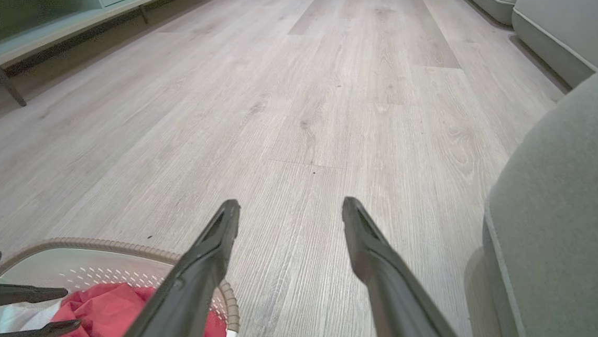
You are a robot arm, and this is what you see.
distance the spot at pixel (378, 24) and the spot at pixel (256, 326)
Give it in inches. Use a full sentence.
The direct distance between the spot at pixel (378, 24) and the spot at pixel (256, 326) works out to 60.0 inches.
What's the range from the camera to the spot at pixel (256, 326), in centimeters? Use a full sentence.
From the lens, the spot at pixel (256, 326) is about 37.3 centimeters away.
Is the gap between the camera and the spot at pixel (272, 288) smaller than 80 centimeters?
yes
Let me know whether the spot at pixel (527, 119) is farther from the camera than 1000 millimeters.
no
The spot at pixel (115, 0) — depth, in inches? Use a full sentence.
The camera sees the spot at pixel (115, 0) at a depth of 45.6 inches.
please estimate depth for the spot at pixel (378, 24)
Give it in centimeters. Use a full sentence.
The z-distance from the camera to the spot at pixel (378, 24) is 141.2 centimeters.
